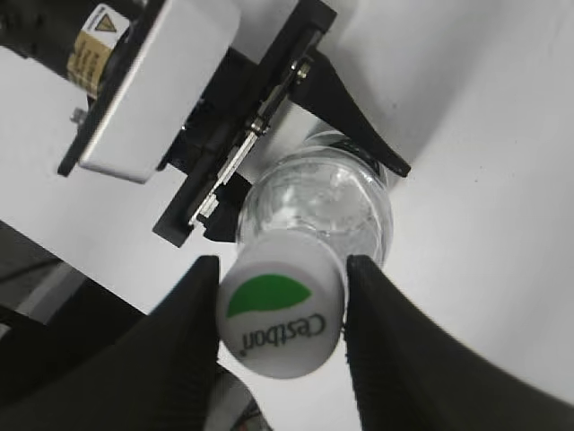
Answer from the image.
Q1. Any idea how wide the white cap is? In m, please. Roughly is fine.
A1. 0.03 meters

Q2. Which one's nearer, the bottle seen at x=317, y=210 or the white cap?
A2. The white cap

